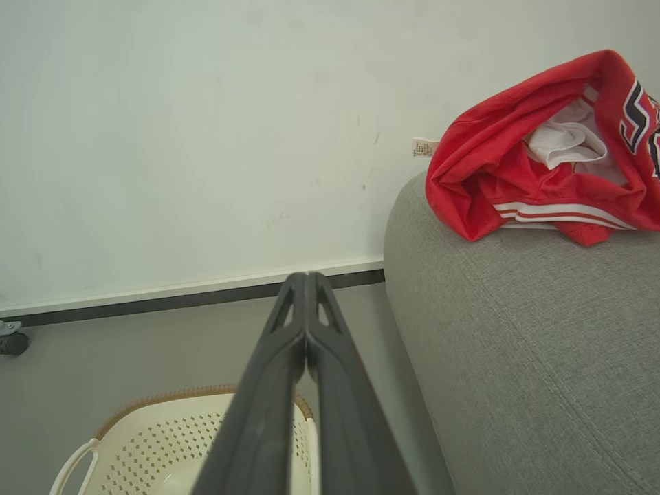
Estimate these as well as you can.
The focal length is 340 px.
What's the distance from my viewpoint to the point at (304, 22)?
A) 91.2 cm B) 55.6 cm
B)
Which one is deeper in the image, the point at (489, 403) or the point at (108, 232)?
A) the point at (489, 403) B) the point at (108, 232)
B)
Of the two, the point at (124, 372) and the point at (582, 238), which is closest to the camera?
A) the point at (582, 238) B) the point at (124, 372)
A)
